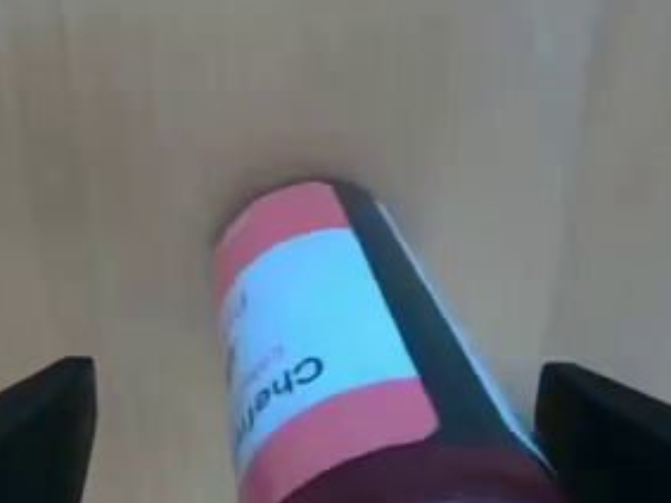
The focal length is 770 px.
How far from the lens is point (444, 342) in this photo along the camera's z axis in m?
0.087

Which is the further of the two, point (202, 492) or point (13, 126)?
point (202, 492)

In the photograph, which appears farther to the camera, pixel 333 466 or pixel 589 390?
pixel 589 390

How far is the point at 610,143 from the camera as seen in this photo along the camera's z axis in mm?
141

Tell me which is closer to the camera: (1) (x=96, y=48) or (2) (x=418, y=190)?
(1) (x=96, y=48)

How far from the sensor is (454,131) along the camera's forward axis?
134mm

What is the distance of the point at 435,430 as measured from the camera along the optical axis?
0.071 m

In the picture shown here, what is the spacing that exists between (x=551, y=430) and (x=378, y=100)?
0.191 ft

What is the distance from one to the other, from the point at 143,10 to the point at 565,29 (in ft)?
0.224

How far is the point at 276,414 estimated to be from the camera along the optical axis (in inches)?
3.14

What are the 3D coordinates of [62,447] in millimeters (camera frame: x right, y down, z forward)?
(-33, 23, 88)

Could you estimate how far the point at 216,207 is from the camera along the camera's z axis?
13.2 centimetres

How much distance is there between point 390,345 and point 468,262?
6.5cm

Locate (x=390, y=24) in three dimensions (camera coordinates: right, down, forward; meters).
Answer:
(0.008, -0.036, 0.124)

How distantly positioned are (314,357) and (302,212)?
0.125 ft

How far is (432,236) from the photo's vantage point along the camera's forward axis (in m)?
0.142

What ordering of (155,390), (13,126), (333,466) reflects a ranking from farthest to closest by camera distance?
(155,390)
(13,126)
(333,466)

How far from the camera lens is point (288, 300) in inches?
3.78

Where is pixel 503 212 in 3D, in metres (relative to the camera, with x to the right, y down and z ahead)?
(0.030, -0.007, 0.142)

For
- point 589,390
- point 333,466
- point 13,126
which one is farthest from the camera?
point 13,126

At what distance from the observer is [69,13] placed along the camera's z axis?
4.48 inches

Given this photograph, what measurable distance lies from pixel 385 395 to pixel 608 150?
84 millimetres

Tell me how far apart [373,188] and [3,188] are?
0.063m
